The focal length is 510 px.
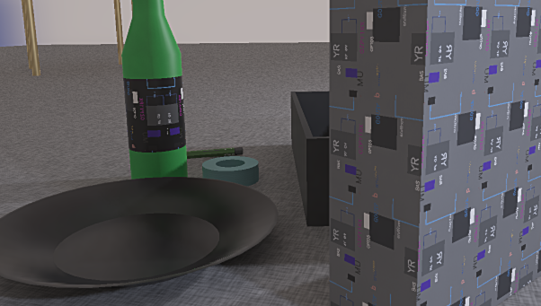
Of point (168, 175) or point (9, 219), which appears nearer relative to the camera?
point (9, 219)

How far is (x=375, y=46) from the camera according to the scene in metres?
0.24

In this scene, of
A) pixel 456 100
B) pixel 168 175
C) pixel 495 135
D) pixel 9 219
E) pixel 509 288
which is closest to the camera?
pixel 456 100

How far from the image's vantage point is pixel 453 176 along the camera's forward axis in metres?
0.25

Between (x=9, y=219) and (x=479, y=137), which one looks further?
(x=9, y=219)

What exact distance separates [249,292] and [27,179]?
368 millimetres

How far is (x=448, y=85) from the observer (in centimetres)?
23.4

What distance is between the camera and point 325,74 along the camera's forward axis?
1702mm

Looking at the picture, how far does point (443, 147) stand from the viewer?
240mm

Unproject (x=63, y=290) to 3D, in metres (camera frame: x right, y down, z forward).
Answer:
(-0.133, 0.088, 0.336)

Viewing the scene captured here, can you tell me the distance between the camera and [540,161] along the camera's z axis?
12.11 inches

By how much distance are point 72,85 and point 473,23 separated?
1478 millimetres

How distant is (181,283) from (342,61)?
7.17 inches

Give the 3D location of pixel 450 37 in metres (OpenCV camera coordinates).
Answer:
(0.082, -0.053, 0.229)

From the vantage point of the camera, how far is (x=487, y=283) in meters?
0.29

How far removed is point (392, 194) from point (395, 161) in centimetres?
1.7

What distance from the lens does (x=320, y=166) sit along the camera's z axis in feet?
1.36
